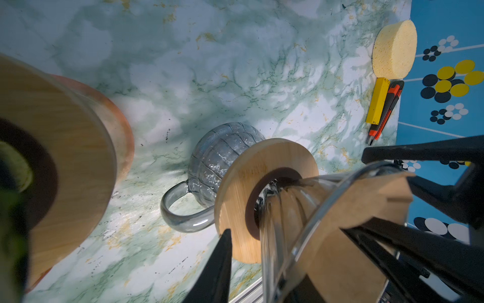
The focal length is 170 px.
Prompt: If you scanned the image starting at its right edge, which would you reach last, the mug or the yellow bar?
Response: The mug

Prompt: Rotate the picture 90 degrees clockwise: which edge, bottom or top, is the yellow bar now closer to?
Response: Bottom

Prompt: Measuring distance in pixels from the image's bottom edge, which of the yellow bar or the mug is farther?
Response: The yellow bar

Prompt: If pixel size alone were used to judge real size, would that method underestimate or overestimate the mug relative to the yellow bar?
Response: Overestimate

